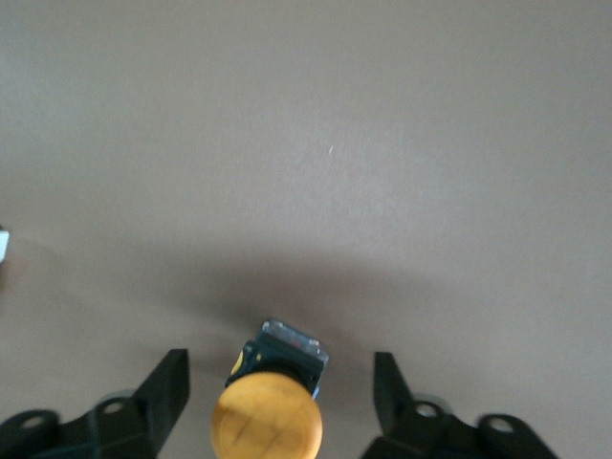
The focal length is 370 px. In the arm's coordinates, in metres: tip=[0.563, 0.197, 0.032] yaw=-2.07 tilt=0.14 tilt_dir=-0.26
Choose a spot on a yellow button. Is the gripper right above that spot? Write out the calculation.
Yellow button: pixel (266, 418)
Spot straight below the gripper: (284, 365)
Offset right in the image ≈ -0.002 m
Offset up in the image ≈ -0.003 m
Image right, in the arm's axes = (cos(yaw), sin(yaw)) = (cos(-2.07), sin(-2.07)) = (-0.479, -0.878)
Image up, in the arm's axes = (-sin(yaw), cos(yaw)) = (0.878, -0.479)
Move = offset right * image right + offset up * image up = -0.002 * (-0.479, -0.878) + (-0.003) * (0.878, -0.479) = (-0.002, 0.003) m
Target = tip + move = (0.563, 0.197) + (-0.002, 0.003) = (0.561, 0.200) m
Distance to move = sqrt((-0.002)^2 + 0.003^2) = 0.004 m
Lined up (within 0.02 m)? 0.004 < 0.02, so yes
